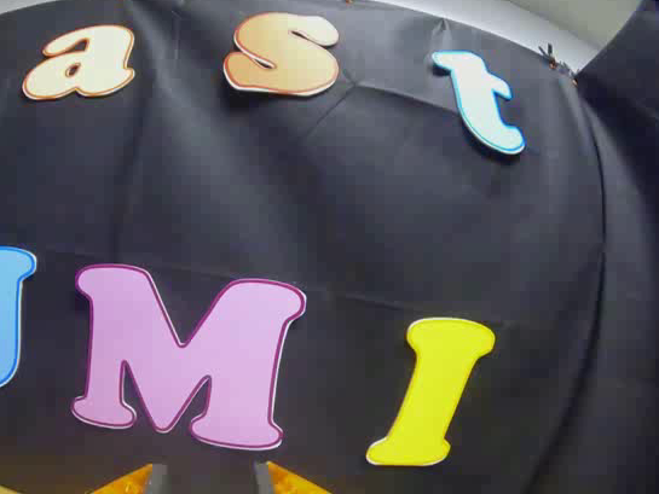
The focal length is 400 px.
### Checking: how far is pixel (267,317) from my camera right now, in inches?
about 20.8 inches

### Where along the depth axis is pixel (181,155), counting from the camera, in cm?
about 53.9 centimetres

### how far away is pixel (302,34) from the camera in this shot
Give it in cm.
about 61.4 centimetres

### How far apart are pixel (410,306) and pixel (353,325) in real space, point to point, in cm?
about 9.3 centimetres

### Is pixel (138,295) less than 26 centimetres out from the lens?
no

